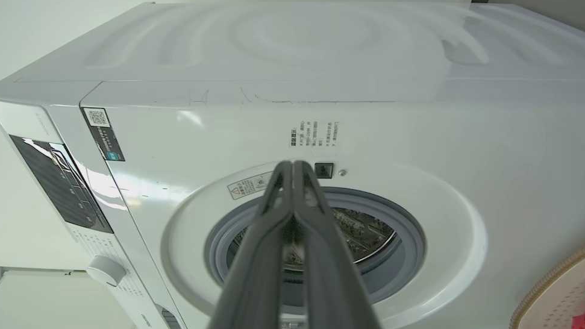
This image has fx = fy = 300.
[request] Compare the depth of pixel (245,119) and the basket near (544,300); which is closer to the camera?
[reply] pixel (245,119)
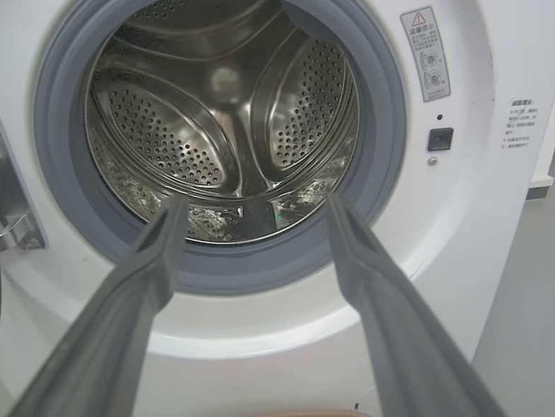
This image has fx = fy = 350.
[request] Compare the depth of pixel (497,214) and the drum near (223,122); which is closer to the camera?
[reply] pixel (497,214)
